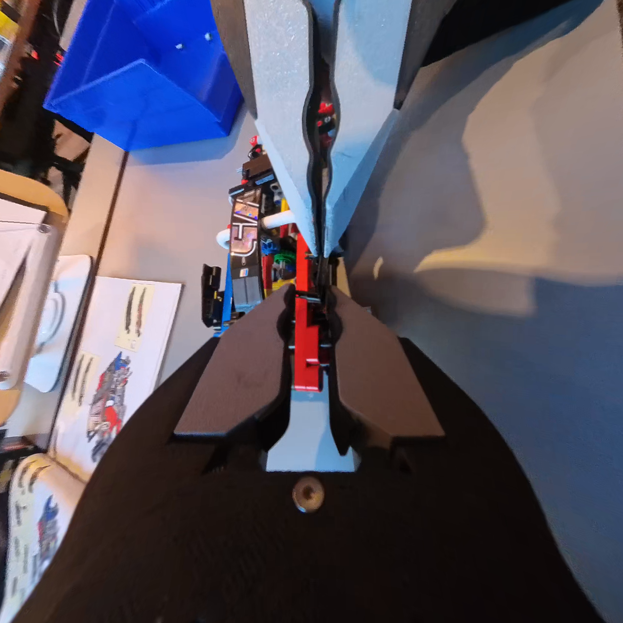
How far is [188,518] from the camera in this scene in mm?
47

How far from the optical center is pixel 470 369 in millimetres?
157

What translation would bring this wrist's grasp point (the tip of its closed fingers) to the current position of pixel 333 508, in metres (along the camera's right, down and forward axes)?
(0.004, 0.051, -0.104)

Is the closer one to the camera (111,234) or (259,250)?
(259,250)

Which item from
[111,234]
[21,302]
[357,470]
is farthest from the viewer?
[111,234]

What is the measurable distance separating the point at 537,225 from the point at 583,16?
0.144 metres

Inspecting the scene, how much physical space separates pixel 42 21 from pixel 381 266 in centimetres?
228.8

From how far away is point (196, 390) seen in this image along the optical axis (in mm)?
75

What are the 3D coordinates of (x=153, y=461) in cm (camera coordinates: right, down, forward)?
(-3.5, 3.4, 5.8)

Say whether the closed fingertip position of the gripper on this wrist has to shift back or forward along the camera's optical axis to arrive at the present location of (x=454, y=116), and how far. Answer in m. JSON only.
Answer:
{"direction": "forward", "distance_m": 0.042}

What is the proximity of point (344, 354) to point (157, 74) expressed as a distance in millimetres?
322

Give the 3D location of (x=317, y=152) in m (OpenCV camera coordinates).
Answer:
(0.003, -0.073, 0.120)

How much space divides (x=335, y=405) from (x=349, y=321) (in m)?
0.037

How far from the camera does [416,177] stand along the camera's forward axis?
19.8 centimetres

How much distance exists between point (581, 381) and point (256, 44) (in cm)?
21.4

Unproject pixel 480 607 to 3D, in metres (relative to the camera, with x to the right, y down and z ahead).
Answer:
(0.025, 0.043, 0.038)

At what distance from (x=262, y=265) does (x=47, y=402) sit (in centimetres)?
46.7

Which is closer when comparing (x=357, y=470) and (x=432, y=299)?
(x=357, y=470)

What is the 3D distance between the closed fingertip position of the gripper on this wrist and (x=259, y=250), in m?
0.043

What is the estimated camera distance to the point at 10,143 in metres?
1.280

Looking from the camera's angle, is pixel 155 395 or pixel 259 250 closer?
pixel 155 395

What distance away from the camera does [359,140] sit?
10.5 cm

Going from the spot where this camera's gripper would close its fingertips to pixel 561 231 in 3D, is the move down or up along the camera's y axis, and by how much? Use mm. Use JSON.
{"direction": "up", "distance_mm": 31}

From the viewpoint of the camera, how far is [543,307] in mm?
147

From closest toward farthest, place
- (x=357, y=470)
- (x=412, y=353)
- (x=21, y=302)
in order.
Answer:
(x=357, y=470)
(x=412, y=353)
(x=21, y=302)

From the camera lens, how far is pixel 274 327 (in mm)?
100

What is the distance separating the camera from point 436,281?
0.176m
